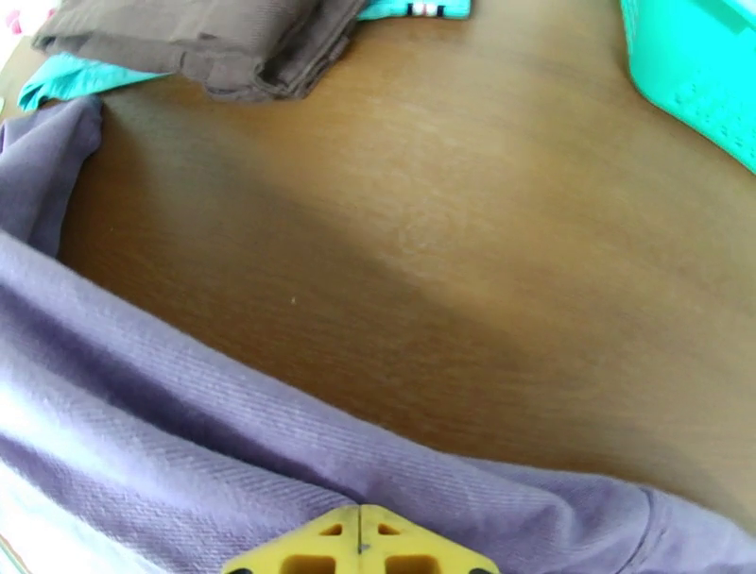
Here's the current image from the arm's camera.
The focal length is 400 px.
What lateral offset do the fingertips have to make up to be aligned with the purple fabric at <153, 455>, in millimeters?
Estimate: 58 millimeters to the left.
